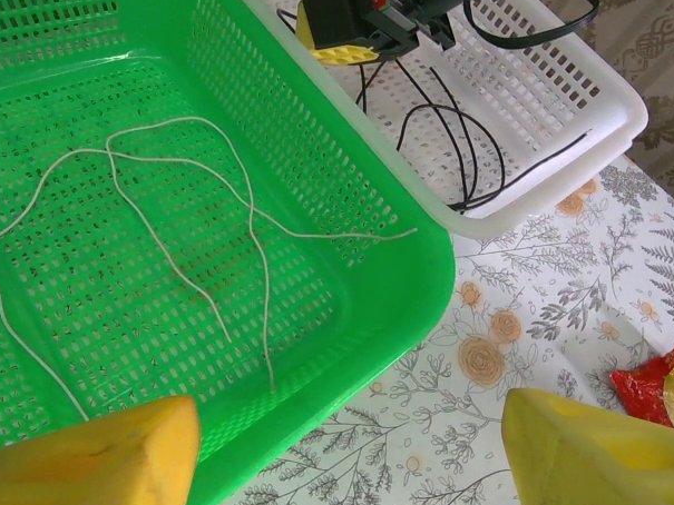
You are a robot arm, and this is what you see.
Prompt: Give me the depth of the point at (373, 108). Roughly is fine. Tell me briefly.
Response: It's about 42 cm away.

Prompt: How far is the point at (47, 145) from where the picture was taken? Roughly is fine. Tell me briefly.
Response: Maybe 32 cm.

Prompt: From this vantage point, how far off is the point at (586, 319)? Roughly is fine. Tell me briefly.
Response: It's roughly 38 cm from the lens.

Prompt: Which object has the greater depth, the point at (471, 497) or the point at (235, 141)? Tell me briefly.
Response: The point at (235, 141) is deeper.

